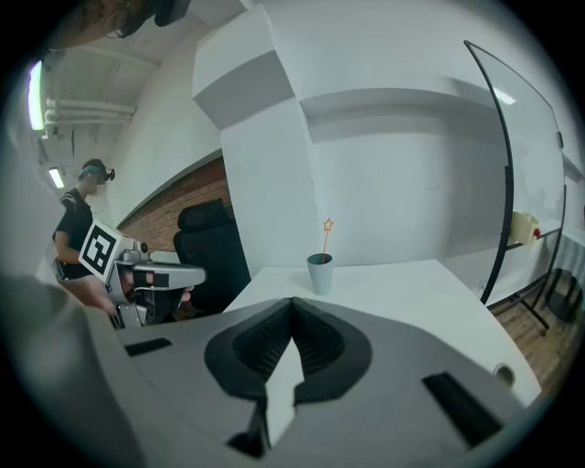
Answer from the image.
- Which one is more in the foreground, point (178, 226) or the cup at pixel (320, 273)?
- the cup at pixel (320, 273)
- the depth at the black office chair at pixel (207, 240)? [mm]
- 738 mm
- which is nearer, point (282, 326) or point (271, 262)
- point (282, 326)
